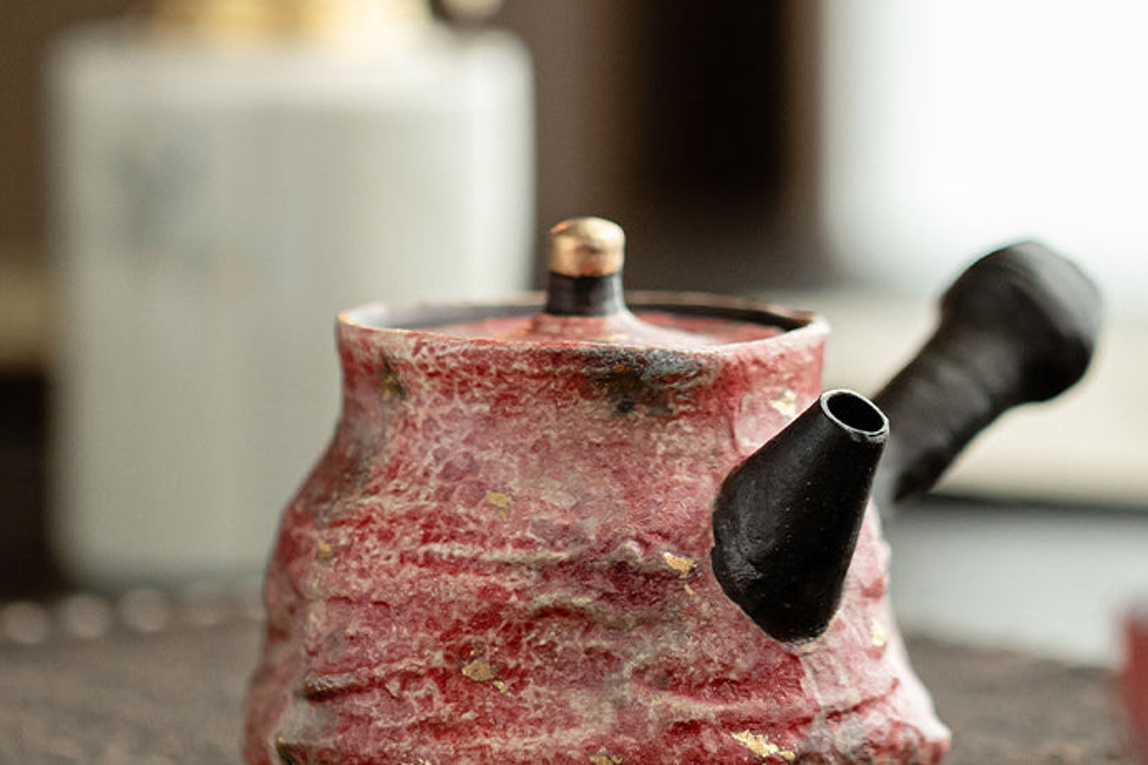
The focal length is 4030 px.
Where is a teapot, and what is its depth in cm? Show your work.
Pixel: (622, 551)
Edge pixels: (251, 691), (1087, 365)
Size in the image = √((1087 − 251)² + (691 − 365)²) = 897 px
Actual size ≈ 13.2 cm
Depth = focal length × actual size / size in the image = 4030 × 13.2 / 897 = 59.3 cm
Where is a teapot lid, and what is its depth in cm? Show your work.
Pixel: (611, 311)
Edge pixels: (425, 324), (813, 321)
Size in the image = √((813 − 425)² + (324 − 321)²) = 388 px
Actual size ≈ 5.9 cm
Depth = focal length × actual size / size in the image = 4030 × 5.9 / 388 = 61.3 cm
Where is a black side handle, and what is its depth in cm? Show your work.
Pixel: (987, 360)
Edge pixels: (875, 493), (1074, 264)
Size in the image = √((1074 − 875)² + (493 − 264)²) = 303 px
Actual size ≈ 4.9 cm
Depth = focal length × actual size / size in the image = 4030 × 4.9 / 303 = 65.2 cm
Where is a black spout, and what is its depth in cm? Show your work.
Pixel: (800, 516)
Edge pixels: (757, 623), (850, 390)
Size in the image = √((850 − 757)² + (623 − 390)²) = 251 px
Actual size ≈ 3.6 cm
Depth = focal length × actual size / size in the image = 4030 × 3.6 / 251 = 57.8 cm
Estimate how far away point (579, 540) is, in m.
0.588
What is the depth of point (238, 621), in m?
0.830
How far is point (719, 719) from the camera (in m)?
0.588
